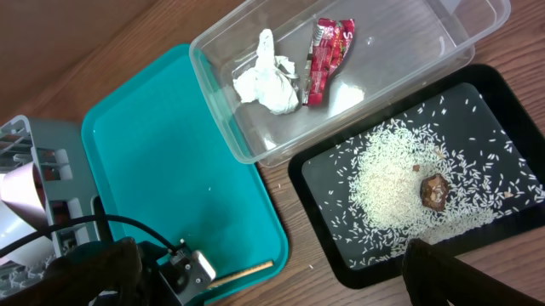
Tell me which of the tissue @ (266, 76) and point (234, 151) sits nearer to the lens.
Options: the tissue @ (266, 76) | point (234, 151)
point (234, 151)
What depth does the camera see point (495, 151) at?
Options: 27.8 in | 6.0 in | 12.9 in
12.9 in
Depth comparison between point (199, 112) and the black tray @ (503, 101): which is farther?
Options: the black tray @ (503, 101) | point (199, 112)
point (199, 112)
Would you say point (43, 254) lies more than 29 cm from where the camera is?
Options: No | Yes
Yes
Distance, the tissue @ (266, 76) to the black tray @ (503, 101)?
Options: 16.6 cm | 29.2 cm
29.2 cm
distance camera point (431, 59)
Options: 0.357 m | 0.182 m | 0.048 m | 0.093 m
0.357 m
